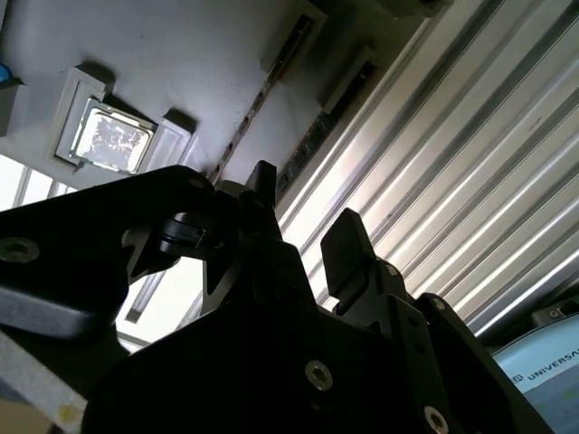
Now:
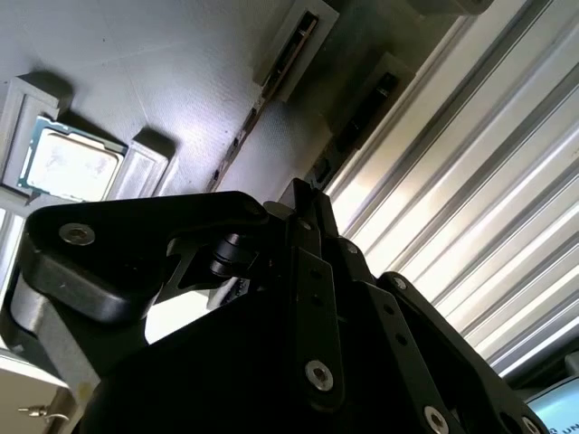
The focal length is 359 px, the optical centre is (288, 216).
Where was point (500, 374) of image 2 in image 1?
[477, 332]
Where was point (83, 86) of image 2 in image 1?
[123, 74]
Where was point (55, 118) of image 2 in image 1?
[101, 100]
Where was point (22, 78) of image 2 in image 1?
[77, 67]
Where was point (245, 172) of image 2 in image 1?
[255, 143]
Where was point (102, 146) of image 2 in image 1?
[137, 124]
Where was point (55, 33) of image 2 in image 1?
[103, 32]
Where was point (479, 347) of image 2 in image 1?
[458, 306]
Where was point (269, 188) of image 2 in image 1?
[272, 160]
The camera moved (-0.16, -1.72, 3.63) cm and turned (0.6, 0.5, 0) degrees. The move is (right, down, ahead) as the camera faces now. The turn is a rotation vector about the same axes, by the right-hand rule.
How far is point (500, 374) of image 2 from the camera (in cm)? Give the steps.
Match in image 1: (477, 332)
Lens distortion: small
Without the rotation = (477, 332) rotated by (-0.6, -0.5, 0) degrees = (474, 336)
Parallax in y = 336 − 374 = -38 px
Pixels from centre = 336 − 216 = 120 px
Depth = (focal length × move down − pixels from centre × move ahead) / parallax = (359 × (-1.72) − 120 × 3.63) / (-38) = (-617.48 − 435.6) / (-38) = -1053.08 / (-38) = 27.7 cm
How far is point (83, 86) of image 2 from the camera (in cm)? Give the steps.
Match in image 1: (123, 74)
Lens distortion: small
Without the rotation = (123, 74) rotated by (-0.6, -0.5, 0) degrees = (120, 78)
Parallax in x = 120 − 83 = 37 px
Pixels from centre = 120 − 288 = -168 px
Depth = (focal length × move right − pixels from centre × move ahead) / parallax = (359 × (-0.16) − (-168) × 3.63) / 37 = (-57.44 − (-609.84)) / 37 = 552.4 / 37 = 14.9 cm
